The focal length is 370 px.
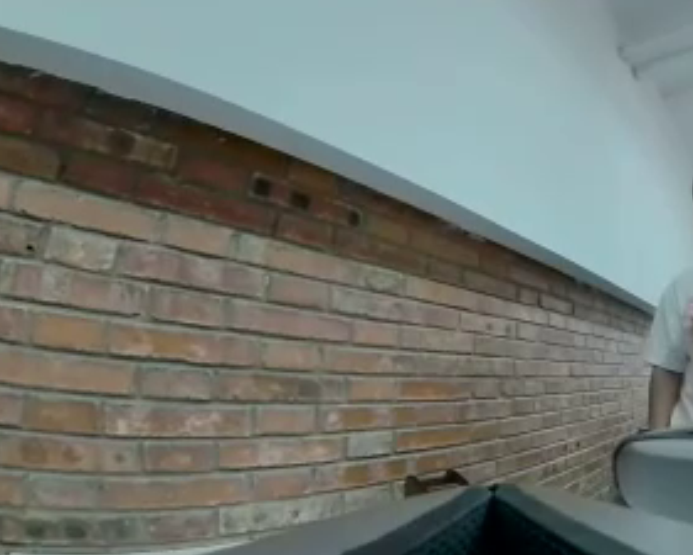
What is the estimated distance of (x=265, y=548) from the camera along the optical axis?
78 mm

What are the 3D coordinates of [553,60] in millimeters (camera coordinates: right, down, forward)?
(637, -771, 1048)

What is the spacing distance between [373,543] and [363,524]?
1.1 centimetres

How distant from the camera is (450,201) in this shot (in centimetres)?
74.2

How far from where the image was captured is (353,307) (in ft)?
2.497

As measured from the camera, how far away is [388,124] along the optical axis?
67.6 centimetres

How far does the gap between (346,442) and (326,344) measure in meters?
0.199

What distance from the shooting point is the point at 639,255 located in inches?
50.69

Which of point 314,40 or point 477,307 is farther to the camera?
point 477,307

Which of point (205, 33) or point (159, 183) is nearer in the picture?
point (205, 33)

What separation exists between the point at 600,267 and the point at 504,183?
0.559m

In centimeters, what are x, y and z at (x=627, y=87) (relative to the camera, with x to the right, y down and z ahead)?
(135.5, -106.4, 146.2)

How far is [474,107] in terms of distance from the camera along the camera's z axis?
2.643 feet

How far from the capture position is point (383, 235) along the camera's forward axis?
81.4 centimetres

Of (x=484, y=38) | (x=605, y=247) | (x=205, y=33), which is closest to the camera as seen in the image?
(x=205, y=33)

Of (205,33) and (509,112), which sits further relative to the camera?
(509,112)

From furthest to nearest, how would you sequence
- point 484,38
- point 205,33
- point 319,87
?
point 484,38 > point 319,87 > point 205,33

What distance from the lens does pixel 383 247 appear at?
0.810 meters

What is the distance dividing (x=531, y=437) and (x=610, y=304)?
0.812 metres

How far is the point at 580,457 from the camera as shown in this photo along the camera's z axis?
1.122m

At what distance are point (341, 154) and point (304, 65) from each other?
0.519ft

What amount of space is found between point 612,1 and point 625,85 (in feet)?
1.883

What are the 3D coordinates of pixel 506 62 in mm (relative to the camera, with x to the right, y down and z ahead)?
(393, -607, 895)
